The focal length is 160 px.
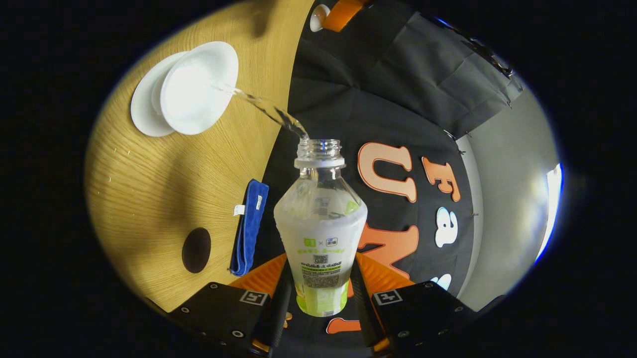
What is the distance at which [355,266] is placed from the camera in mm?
113

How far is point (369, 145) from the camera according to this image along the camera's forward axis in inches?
25.24

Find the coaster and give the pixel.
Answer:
[195, 250]

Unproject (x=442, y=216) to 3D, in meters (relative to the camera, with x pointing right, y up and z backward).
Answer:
(0.605, -0.183, -0.603)

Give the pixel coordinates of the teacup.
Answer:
[194, 94]

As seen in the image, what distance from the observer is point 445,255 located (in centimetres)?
52.1

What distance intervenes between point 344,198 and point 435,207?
75.2cm

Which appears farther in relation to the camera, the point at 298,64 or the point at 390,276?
the point at 298,64

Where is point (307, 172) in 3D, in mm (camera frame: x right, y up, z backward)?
(-7, 7, -95)

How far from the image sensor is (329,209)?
0.09 meters

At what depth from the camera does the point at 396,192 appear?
1.921 ft

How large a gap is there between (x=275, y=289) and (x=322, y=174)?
90mm

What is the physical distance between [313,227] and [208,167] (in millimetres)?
235

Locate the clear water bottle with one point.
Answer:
(321, 218)

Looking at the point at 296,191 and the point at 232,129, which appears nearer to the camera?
the point at 296,191

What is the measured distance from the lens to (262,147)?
489mm

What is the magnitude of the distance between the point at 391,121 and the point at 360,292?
817 millimetres

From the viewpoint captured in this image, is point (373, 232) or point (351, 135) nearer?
point (373, 232)

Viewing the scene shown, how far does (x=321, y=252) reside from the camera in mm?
87

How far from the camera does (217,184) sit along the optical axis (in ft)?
0.87
